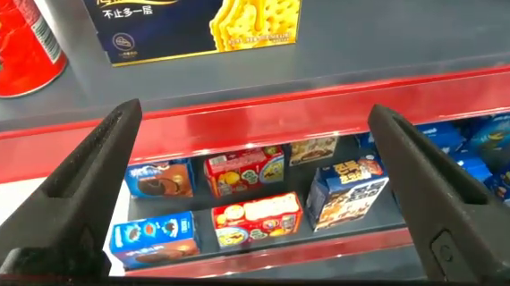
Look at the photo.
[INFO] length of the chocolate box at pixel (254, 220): 140 mm
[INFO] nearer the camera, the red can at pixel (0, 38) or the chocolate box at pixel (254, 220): The red can
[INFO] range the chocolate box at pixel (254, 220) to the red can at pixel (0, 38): 386 mm
